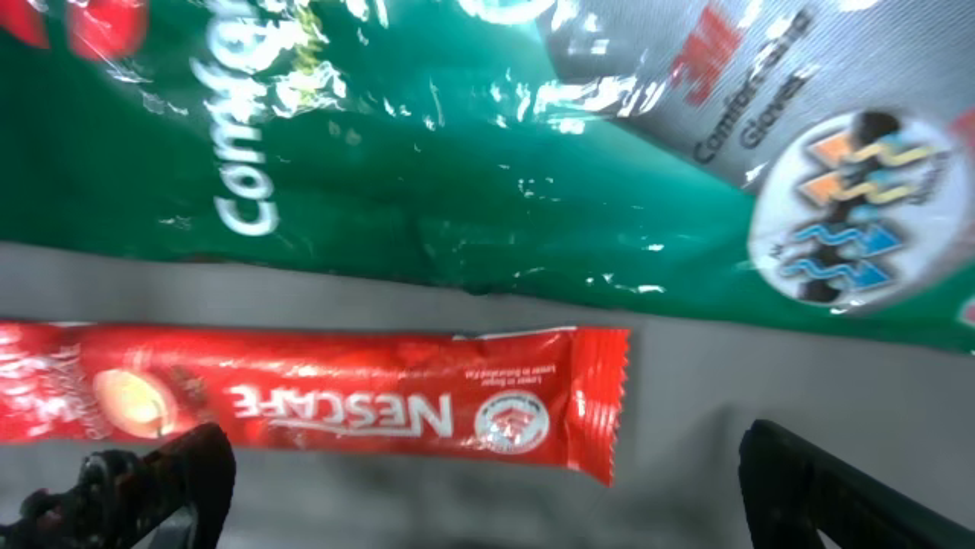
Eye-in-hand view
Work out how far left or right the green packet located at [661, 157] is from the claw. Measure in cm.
Just about 2.9 cm right.
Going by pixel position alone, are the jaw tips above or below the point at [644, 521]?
The jaw tips appear above the point at [644, 521] in the image.
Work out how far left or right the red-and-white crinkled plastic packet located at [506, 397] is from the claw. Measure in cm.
Just about 0.4 cm right.
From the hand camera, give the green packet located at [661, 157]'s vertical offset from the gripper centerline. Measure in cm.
5.4 cm up relative to the gripper axis.
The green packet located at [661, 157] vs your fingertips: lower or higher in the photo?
The green packet located at [661, 157] is higher in the photo.
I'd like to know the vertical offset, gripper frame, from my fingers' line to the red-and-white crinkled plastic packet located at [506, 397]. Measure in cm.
0.8 cm up in the wrist view.
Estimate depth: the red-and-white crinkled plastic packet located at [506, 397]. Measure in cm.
Looks like 9.7 cm.
